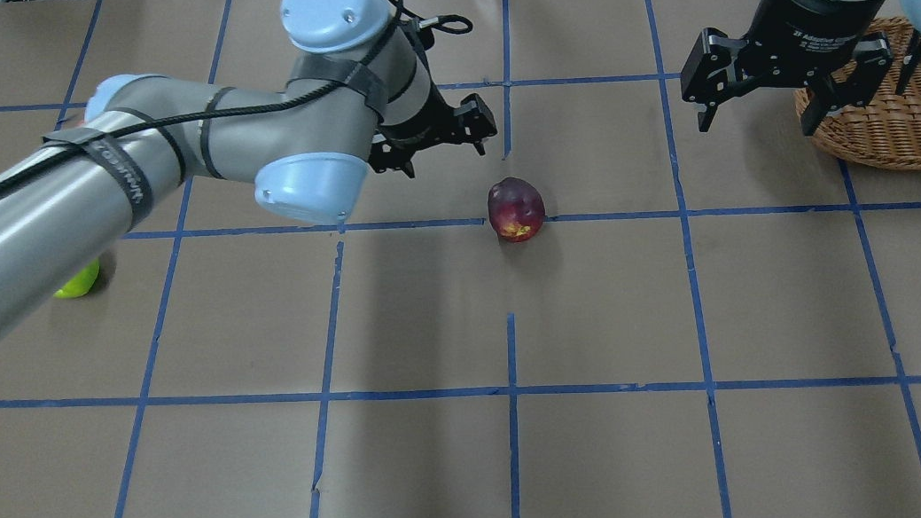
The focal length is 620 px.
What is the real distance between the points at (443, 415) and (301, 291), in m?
0.27
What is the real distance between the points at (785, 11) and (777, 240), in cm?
49.8
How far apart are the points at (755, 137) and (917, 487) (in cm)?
48.8
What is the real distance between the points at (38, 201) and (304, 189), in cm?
15.6
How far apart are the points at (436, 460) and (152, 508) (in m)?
0.35
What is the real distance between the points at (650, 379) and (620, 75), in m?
0.47
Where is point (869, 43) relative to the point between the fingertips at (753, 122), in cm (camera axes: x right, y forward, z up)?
4.8, -9.4, 4.4
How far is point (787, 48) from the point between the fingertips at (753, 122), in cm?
13.3
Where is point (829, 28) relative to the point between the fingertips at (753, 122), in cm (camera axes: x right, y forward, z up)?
-1.3, -15.2, 3.6
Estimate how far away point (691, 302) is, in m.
0.82
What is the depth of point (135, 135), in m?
0.43
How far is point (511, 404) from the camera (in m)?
0.78
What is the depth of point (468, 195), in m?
0.90
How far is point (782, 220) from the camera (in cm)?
86.2
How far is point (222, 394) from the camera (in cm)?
80.1
